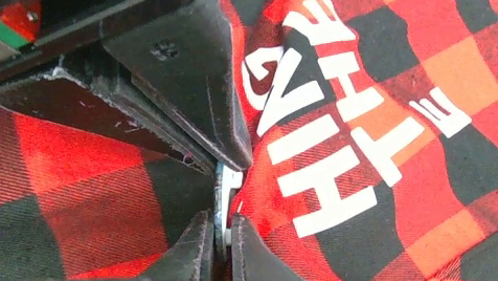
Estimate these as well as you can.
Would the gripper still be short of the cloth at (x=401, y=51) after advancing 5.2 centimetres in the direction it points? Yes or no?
Yes.
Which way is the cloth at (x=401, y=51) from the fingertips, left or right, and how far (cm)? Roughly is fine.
Right by 9 centimetres.
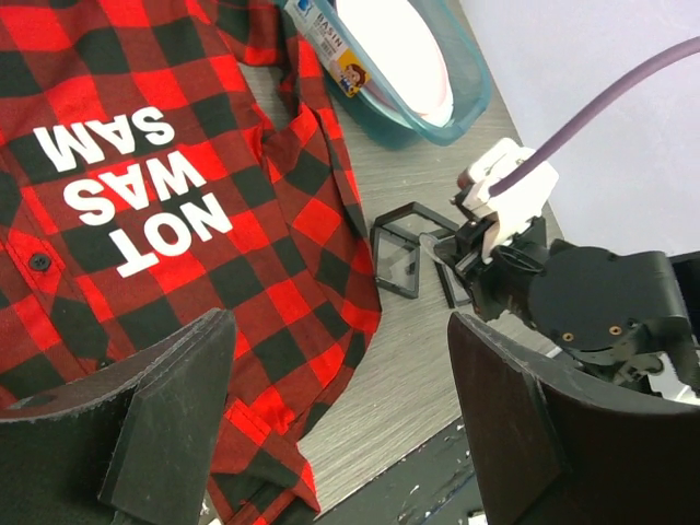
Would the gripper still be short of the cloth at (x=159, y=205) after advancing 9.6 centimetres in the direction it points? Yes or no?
Yes.
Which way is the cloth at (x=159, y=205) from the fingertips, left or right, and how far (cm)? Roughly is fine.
Left by 15 centimetres.
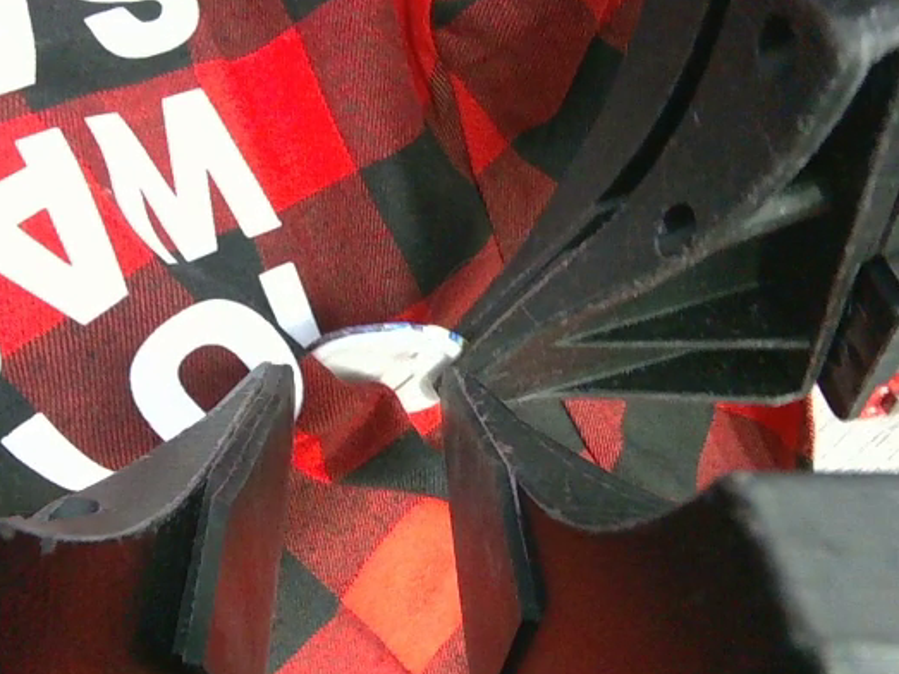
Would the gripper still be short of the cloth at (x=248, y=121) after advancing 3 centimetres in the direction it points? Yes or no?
Yes.
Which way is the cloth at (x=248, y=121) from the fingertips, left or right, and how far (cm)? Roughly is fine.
Left by 3 centimetres.
